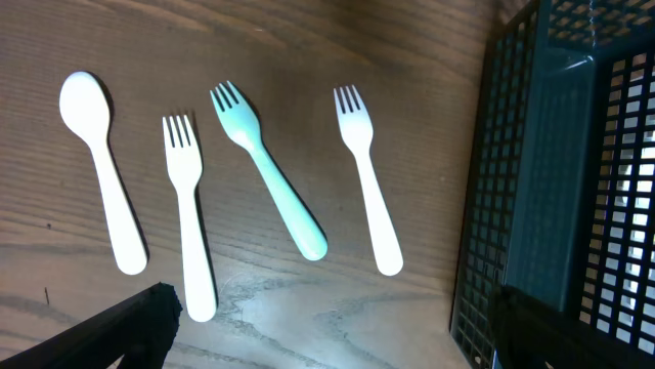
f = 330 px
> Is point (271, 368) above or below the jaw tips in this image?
below
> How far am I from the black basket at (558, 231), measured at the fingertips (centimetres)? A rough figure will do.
28
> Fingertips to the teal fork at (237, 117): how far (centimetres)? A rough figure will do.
19
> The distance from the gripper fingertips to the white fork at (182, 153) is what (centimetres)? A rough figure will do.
21
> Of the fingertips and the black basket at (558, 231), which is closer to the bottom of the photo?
the fingertips
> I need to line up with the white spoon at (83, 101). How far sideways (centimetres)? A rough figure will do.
19 left
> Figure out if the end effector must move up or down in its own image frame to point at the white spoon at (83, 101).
up
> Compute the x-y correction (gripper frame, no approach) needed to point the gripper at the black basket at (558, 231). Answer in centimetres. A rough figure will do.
20 right and 9 down
